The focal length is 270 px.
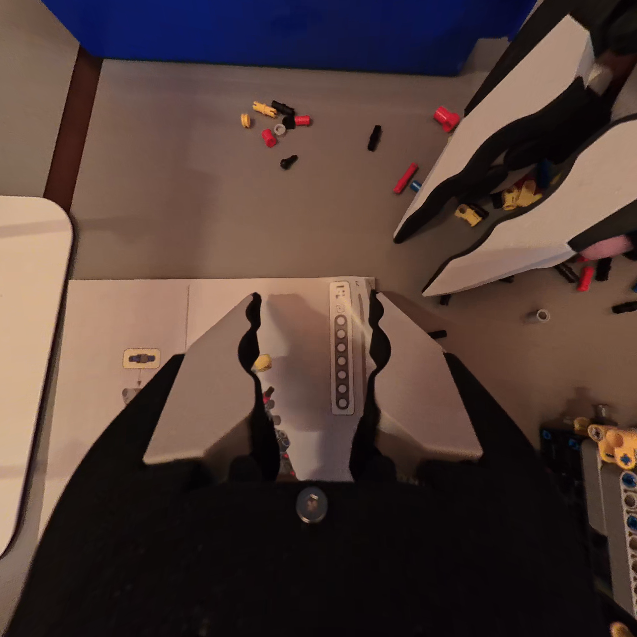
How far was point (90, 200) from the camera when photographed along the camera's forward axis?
7.08 inches

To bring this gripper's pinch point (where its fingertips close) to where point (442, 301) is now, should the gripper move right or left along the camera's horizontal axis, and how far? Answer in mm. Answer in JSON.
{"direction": "right", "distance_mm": 75}

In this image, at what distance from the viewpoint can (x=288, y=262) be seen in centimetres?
17.1

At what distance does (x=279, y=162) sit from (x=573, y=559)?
21.2cm

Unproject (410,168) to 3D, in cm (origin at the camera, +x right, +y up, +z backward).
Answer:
(5.9, 9.6, -17.2)

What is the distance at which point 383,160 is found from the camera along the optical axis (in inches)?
7.04

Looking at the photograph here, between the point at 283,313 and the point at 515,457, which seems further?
the point at 283,313

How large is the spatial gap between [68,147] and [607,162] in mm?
295

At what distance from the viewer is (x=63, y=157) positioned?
18.5cm

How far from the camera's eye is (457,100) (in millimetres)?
184

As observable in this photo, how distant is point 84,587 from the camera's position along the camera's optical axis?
41 mm

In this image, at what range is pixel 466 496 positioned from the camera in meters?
0.054

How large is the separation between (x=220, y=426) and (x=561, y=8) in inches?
7.29

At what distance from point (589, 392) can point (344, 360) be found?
0.143m

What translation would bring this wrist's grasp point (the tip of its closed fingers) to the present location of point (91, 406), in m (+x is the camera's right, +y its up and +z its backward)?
(-0.135, -0.067, -0.007)

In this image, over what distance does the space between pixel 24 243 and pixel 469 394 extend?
0.262 m

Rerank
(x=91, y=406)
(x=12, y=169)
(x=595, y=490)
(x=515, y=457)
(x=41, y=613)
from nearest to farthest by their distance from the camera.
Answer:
(x=41, y=613) < (x=515, y=457) < (x=595, y=490) < (x=91, y=406) < (x=12, y=169)

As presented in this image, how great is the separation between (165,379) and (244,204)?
0.135 metres

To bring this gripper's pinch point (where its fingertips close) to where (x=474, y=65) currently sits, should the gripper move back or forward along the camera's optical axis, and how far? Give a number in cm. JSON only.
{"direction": "forward", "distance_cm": 3.4}

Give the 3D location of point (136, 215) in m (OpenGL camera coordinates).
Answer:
(-0.121, 0.068, -0.178)

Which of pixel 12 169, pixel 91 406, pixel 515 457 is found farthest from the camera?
pixel 12 169

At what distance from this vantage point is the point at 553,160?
133 mm

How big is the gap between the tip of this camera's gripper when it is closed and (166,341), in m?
0.099

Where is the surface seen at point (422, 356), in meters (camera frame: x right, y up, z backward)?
(0.035, -0.013, -0.090)

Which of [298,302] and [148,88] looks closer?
[298,302]

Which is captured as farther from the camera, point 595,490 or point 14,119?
point 14,119

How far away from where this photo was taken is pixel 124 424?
0.068m
